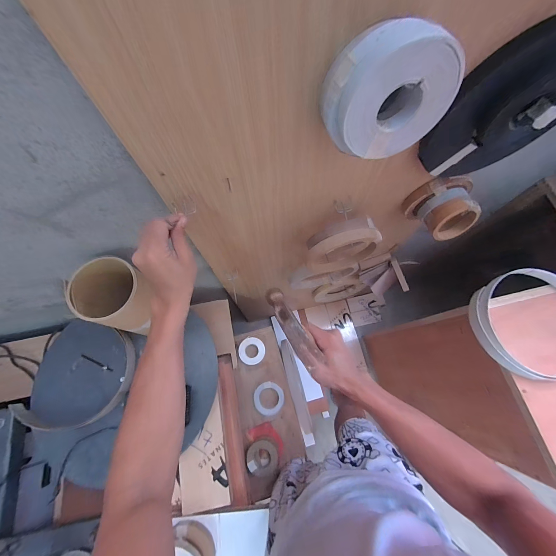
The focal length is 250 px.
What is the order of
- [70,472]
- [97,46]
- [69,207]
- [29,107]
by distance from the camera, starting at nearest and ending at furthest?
[97,46] < [29,107] < [69,207] < [70,472]

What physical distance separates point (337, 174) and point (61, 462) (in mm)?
922

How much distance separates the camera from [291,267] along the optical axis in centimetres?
82.0

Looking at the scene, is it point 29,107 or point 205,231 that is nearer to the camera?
point 29,107

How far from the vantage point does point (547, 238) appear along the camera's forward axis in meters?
0.730

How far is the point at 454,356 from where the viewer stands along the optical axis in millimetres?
715

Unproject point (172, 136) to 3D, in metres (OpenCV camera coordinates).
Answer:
(-0.134, -0.180, 0.319)

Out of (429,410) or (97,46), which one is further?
(429,410)

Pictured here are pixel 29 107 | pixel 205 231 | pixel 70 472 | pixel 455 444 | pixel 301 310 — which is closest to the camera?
pixel 29 107

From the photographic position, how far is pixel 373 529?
29.5 centimetres

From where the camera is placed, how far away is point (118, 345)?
0.721 meters

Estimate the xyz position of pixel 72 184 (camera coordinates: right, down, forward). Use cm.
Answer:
(-30.4, -13.8, 37.2)

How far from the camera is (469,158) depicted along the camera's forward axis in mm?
446

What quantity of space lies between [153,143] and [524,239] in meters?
1.073

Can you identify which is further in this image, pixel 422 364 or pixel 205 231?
pixel 422 364

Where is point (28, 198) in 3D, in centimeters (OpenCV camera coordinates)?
(-38.1, -12.1, 38.2)

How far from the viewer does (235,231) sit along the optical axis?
0.553m

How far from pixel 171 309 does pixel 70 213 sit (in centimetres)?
25.4

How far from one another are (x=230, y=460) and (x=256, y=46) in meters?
0.855

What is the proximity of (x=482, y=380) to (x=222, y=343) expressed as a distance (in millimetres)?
726

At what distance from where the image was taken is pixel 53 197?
382mm

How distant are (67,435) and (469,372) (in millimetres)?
1055

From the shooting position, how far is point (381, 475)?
0.518 metres
